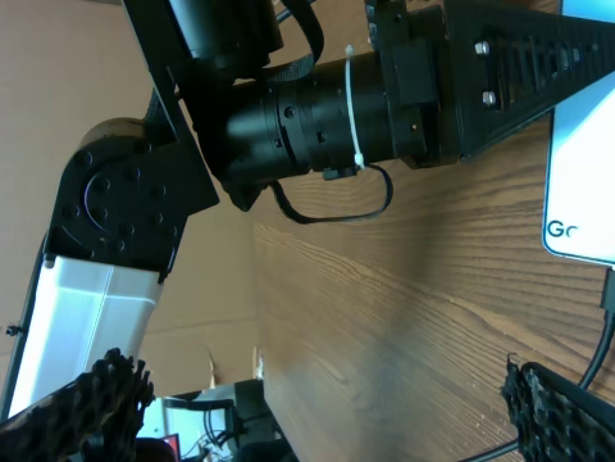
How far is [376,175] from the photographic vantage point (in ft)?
1.38

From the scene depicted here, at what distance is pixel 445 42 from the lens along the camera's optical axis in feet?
0.58

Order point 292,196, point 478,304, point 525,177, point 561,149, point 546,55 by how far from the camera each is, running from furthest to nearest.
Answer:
point 292,196 > point 478,304 > point 525,177 > point 561,149 > point 546,55

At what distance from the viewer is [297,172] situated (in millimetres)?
232

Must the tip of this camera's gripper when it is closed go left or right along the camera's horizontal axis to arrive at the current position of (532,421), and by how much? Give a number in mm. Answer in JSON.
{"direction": "right", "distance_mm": 42}

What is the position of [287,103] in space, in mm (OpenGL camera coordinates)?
(-10, 64, -211)

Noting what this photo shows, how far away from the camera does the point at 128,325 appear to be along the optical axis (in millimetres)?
227

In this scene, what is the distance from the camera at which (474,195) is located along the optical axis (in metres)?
0.29

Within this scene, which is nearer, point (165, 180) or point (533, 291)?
point (165, 180)

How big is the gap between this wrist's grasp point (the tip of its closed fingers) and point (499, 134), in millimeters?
144

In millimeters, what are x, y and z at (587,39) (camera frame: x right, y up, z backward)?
(123, 84, -173)

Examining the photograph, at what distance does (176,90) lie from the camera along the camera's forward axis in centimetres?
20.7

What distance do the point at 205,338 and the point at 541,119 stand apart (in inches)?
32.42

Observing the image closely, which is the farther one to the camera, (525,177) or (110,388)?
(525,177)

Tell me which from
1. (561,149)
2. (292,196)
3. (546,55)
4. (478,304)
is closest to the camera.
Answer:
(546,55)

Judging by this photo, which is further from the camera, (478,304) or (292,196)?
(292,196)

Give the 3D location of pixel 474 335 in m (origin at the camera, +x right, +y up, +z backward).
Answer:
(0.126, -0.079, -0.305)

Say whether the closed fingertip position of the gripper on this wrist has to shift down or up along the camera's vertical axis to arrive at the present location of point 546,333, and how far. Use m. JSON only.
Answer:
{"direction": "down", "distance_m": 0.028}

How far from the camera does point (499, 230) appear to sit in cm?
27.6

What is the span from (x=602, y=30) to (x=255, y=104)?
0.536ft

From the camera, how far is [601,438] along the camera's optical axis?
0.06 metres

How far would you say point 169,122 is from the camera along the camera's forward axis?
8.47 inches

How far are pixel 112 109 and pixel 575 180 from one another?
83.4 cm

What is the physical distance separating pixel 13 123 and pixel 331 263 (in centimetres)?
64.0

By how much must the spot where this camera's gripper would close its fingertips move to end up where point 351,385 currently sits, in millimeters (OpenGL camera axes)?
(50, -157, -419)

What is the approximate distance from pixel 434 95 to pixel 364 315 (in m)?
0.33

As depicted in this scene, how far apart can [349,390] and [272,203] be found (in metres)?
0.37
